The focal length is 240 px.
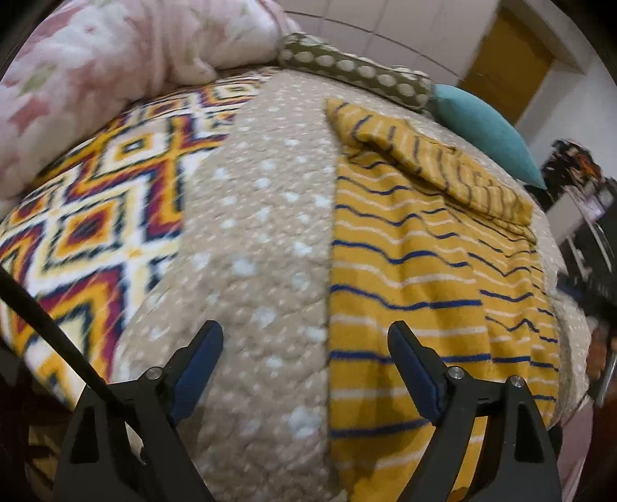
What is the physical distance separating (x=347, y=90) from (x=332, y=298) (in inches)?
20.32

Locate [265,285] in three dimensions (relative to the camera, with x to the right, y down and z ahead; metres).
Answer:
(-0.025, 0.016, 0.139)

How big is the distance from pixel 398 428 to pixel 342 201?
17.4 cm

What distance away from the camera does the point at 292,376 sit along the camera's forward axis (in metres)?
0.109

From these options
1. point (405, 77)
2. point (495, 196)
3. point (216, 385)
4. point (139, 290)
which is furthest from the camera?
point (405, 77)

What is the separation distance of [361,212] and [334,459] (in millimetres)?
182

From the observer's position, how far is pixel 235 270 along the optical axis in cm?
13.9

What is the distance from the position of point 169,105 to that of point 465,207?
17.58 inches

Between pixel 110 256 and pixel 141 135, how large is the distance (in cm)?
16.9

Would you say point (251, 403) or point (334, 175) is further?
point (334, 175)

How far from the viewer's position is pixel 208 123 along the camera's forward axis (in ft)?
0.777

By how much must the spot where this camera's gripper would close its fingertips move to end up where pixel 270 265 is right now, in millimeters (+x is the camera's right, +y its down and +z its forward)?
(-23, -31, 19)

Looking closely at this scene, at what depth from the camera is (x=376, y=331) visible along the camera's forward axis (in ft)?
0.417

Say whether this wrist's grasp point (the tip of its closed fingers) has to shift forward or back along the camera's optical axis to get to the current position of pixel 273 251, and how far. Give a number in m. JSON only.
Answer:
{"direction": "forward", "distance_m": 0.027}

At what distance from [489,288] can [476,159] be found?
0.425m

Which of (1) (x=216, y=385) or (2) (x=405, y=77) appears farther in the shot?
(2) (x=405, y=77)

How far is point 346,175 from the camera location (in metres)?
0.223

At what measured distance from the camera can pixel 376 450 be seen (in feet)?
0.285

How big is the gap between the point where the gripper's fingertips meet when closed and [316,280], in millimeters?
32

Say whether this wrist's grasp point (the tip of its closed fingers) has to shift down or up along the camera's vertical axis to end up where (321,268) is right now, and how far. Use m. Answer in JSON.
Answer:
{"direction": "up", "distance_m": 0.029}

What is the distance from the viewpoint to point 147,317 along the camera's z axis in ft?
0.343

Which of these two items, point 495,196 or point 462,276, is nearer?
point 462,276

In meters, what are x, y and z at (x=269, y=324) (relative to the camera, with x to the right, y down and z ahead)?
(-0.020, 0.035, 0.124)

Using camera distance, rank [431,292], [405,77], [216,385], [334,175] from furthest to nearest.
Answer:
[405,77]
[334,175]
[431,292]
[216,385]

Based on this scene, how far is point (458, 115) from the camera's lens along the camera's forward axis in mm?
416

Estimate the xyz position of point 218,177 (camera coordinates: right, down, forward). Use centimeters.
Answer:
(-7.5, -7.0, 18.5)

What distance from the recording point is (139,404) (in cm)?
5.1
